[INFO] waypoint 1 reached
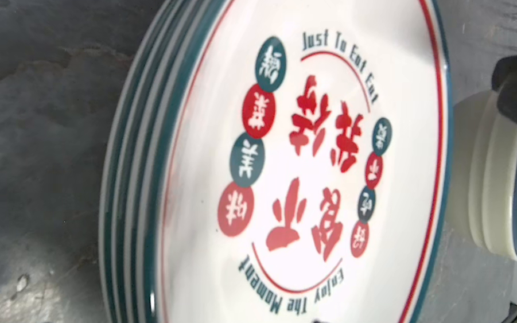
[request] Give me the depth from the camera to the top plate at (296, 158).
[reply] 16.5 cm
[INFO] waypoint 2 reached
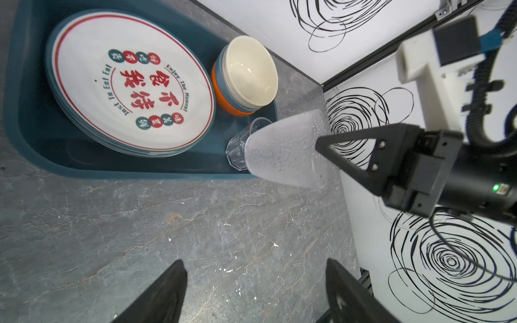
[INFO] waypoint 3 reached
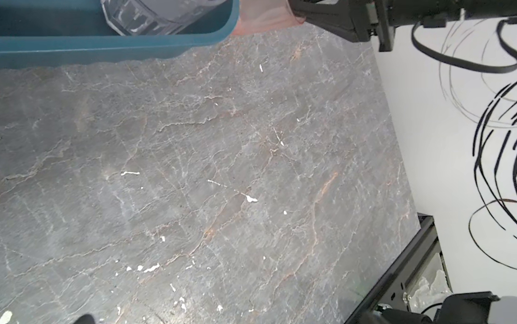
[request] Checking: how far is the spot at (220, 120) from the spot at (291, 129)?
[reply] 11.7 cm
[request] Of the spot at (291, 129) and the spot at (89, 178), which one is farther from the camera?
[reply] The spot at (291, 129)
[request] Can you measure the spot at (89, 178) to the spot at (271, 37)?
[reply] 28.2 cm
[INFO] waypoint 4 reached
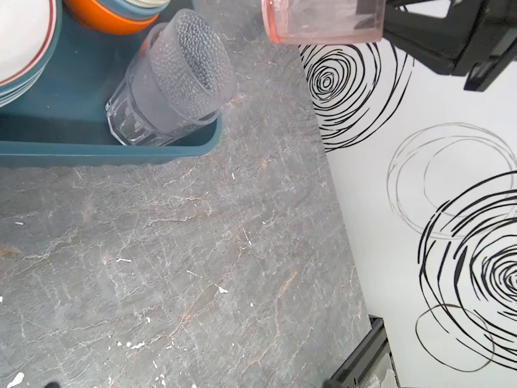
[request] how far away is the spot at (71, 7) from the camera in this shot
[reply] 24.7 cm
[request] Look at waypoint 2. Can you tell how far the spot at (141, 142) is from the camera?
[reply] 23.9 cm
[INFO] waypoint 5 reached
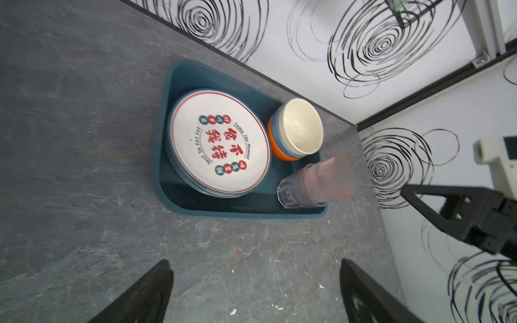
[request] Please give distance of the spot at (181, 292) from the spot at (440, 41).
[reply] 85.2 cm
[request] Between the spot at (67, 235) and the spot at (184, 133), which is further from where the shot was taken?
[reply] The spot at (184, 133)
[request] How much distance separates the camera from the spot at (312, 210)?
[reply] 40.1 cm
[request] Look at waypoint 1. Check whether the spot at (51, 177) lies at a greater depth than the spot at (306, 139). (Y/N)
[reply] N
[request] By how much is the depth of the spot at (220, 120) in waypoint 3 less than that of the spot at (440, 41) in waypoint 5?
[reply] 19.7 cm
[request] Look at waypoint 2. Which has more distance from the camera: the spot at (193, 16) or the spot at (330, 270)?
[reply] The spot at (193, 16)
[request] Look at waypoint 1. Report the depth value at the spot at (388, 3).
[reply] 18.5 cm
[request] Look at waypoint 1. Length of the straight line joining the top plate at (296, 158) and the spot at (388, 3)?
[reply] 8.2 cm
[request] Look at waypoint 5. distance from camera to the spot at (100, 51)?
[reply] 30.1 cm
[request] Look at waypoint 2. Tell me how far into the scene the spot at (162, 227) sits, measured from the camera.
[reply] 26.9 cm
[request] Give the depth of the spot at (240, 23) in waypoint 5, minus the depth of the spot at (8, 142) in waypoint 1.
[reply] 35.7 cm
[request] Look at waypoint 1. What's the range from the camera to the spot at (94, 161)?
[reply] 11.8 cm
